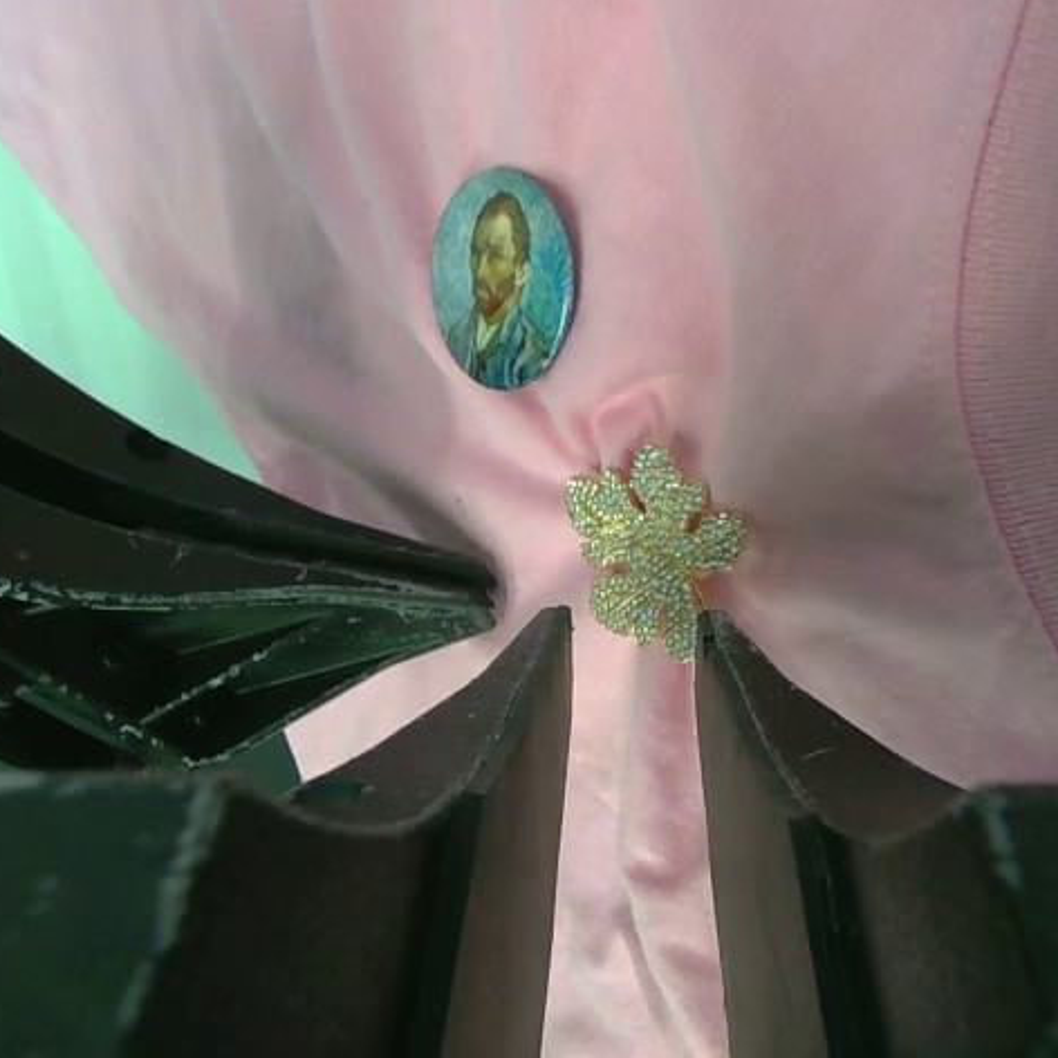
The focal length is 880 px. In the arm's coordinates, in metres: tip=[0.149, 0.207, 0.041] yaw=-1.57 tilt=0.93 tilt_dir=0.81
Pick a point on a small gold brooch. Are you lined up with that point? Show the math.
Small gold brooch: at (653, 536)
Going straight down, the gripper lands at: (714, 590)
Offset right in the picture ≈ -0.014 m
Offset up in the picture ≈ 0.008 m
Picture right, in the arm's axes = (cos(yaw), sin(yaw)) = (cos(-1.57), sin(-1.57)) = (0.001, -1.000)
Picture up, in the arm's axes = (-sin(yaw), cos(yaw)) = (1.000, 0.001)
Move = offset right × picture right + offset up × picture up = -0.014 × (0.001, -1.000) + 0.008 × (1.000, 0.001) = (0.008, 0.014) m
Target = tip + move = (0.149, 0.207) + (0.008, 0.014) = (0.157, 0.221) m
Length of the move = √(0.008² + 0.014²) = 0.016 m
Lined up (within 0.02 m)? 0.016 < 0.02, so yes
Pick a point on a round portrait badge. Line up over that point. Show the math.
Round portrait badge: at (503, 267)
Going straight down, the gripper lands at: (714, 590)
Offset right in the picture ≈ -0.054 m
Offset up in the picture ≈ 0.058 m
Picture right, in the arm's axes = (cos(yaw), sin(yaw)) = (cos(-1.57), sin(-1.57)) = (0.001, -1.000)
Picture up, in the arm's axes = (-sin(yaw), cos(yaw)) = (1.000, 0.001)
Move = offset right × picture right + offset up × picture up = -0.054 × (0.001, -1.000) + 0.058 × (1.000, 0.001) = (0.058, 0.054) m
Target = tip + move = (0.149, 0.207) + (0.058, 0.054) = (0.207, 0.261) m
Length of the move = √(0.058² + 0.054²) = 0.079 m
Lined up to begin with (within 0.02 m)? 0.079 ≥ 0.02, so no
